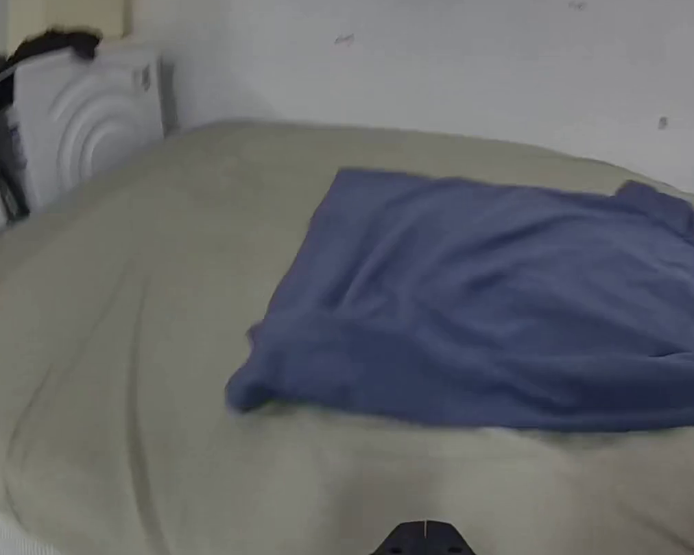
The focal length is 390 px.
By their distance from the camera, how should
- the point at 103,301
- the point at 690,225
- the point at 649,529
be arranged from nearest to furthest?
1. the point at 649,529
2. the point at 103,301
3. the point at 690,225

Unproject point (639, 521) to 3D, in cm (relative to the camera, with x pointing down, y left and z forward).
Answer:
(12.4, -15.1, 13.4)

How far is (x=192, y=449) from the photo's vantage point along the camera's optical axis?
19.6cm

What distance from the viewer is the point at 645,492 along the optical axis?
5.79 inches

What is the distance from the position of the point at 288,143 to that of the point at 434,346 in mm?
708

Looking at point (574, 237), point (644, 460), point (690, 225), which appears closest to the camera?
point (644, 460)

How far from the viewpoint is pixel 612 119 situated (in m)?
0.935

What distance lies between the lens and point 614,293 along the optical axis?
0.309m

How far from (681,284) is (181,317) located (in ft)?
1.639

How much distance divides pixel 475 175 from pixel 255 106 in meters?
0.901

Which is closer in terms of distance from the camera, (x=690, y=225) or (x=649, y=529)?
(x=649, y=529)

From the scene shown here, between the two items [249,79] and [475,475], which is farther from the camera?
[249,79]

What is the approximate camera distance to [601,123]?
37.55 inches

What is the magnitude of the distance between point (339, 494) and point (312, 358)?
0.255 feet

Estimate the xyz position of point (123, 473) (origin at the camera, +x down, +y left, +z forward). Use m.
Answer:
(0.099, 0.132, 0.181)

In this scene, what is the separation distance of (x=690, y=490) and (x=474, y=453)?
144 millimetres

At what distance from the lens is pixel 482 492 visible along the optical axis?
16.3 cm

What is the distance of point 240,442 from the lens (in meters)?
0.199

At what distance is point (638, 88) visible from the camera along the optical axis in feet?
2.835

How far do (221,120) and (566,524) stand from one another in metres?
1.450

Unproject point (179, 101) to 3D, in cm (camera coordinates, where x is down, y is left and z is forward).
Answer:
(-66.0, 62.7, 129.6)

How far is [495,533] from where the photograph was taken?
14.3 cm

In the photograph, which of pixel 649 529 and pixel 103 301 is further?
pixel 103 301
